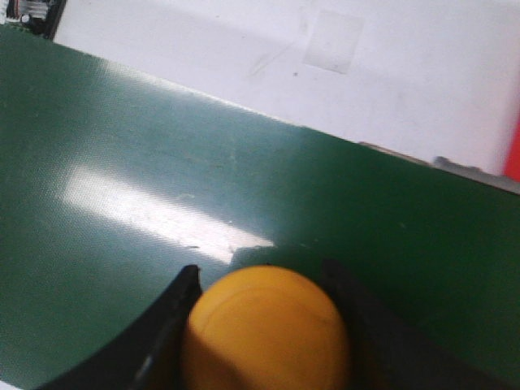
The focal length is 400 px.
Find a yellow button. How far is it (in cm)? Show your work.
Position in the image: (264, 331)
Edges: (186, 327), (344, 327)
Size in pixels = 344 - 186 = 158 px
True size ≈ 3.5 cm
Distance = focal length * true size / size in pixels = 400 * 3.5 / 158 = 8.9 cm
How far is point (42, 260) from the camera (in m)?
0.18
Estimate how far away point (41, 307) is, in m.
0.17
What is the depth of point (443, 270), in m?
0.17
